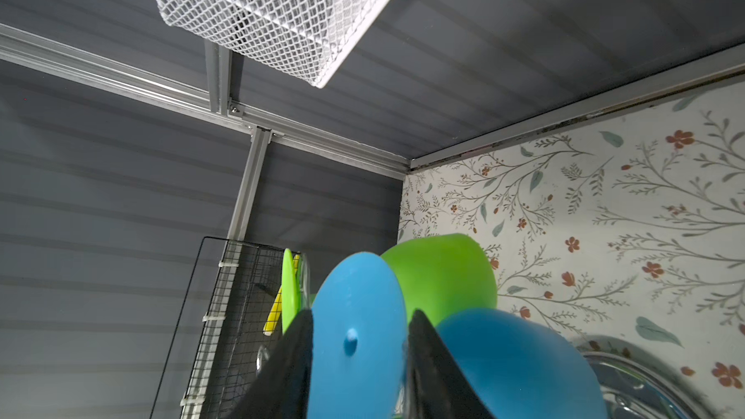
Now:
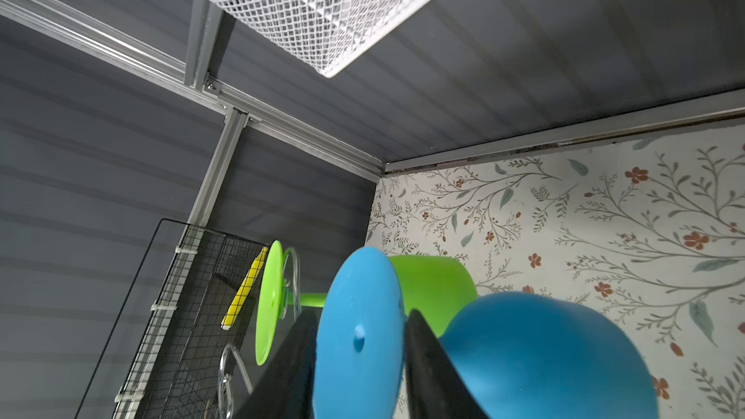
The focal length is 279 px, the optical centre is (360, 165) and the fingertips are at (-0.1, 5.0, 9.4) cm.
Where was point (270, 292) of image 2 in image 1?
[290, 298]
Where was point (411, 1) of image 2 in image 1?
[372, 6]
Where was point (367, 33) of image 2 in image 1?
[341, 42]
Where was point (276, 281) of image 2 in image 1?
[292, 287]
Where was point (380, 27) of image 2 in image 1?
[351, 34]
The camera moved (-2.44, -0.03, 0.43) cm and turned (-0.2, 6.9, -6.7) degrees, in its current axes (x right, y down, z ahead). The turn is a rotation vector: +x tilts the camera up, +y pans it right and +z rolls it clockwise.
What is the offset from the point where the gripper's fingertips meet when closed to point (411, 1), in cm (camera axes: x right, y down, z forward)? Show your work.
Match in image 1: (372, 6)
Lens distortion: small
With the camera's turn undone = (372, 6) rotated by (0.2, -6.9, 6.7) degrees = (357, 6)
Disparity in x = 357 - 411 = -54 px
Pixels from centre = 357 - 360 = -3 px
Depth = (focal length × move right - pixels from centre × move ahead) / disparity = (279 × (-2.44) - (-3) × 0.43) / (-54) = (-680.76 - (-1.29)) / (-54) = -679.47 / (-54) = 12.6 cm
Right of the camera ≈ 2.3 cm
Down from the camera ≈ -6.9 cm
From the fingertips = (right, down, depth) - fingertips = (2.3, -6.9, 12.6) - (-0.1, 5.0, 9.4) = (2.4, -11.9, 3.2) cm
Between the fingers? no
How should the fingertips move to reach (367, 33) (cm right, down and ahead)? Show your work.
Match in image 1: (341, 42)
Lens distortion: small
With the camera's turn undone = (341, 42) rotated by (0.2, -6.9, 6.7) degrees = (322, 36)
Disparity in x = 322 - 367 = -45 px
Pixels from centre = 322 - 360 = -38 px
Depth = (focal length × move right - pixels from centre × move ahead) / disparity = (279 × (-2.44) - (-38) × 0.43) / (-45) = (-680.76 - (-16.34)) / (-45) = -664.42 / (-45) = 14.8 cm
Right of the camera ≈ 0.4 cm
Down from the camera ≈ -6.5 cm
From the fingertips = (right, down, depth) - fingertips = (0.4, -6.5, 14.8) - (-0.1, 5.0, 9.4) = (0.5, -11.5, 5.4) cm
Between the fingers? no
